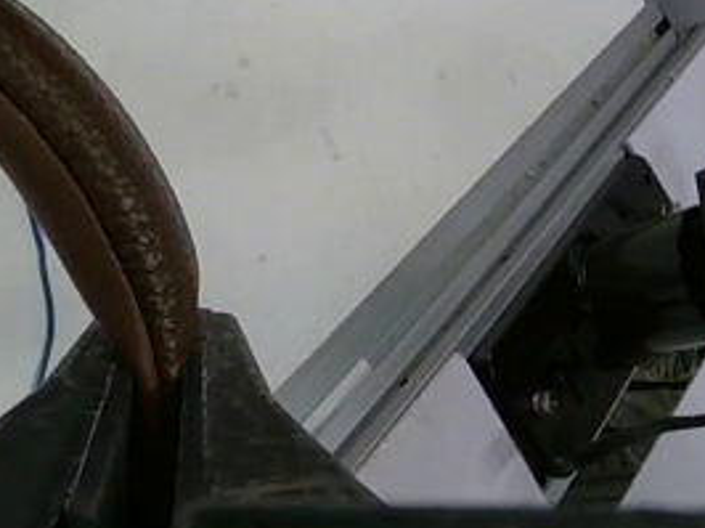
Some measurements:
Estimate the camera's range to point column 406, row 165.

0.469 m.

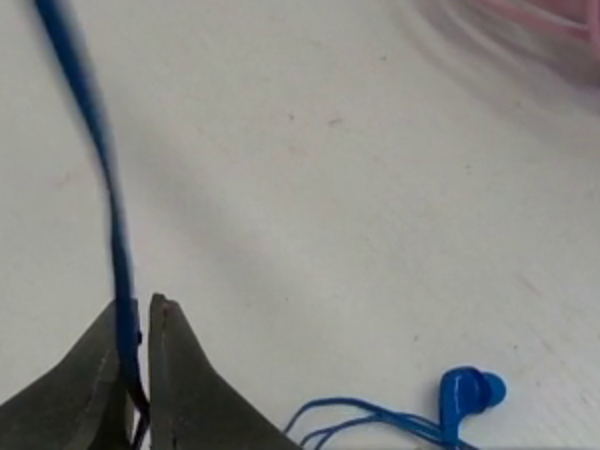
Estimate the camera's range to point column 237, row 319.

0.291 m.

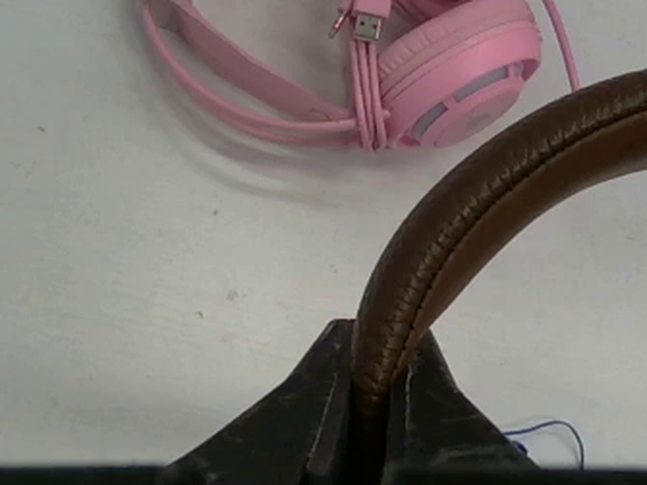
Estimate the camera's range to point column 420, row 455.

0.082 m.

